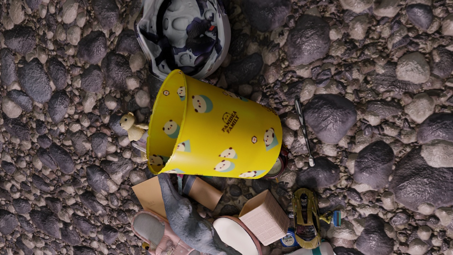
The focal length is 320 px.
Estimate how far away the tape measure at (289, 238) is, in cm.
91.6
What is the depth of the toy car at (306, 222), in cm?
85.3
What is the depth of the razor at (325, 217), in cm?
87.6
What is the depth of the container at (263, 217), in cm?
89.2
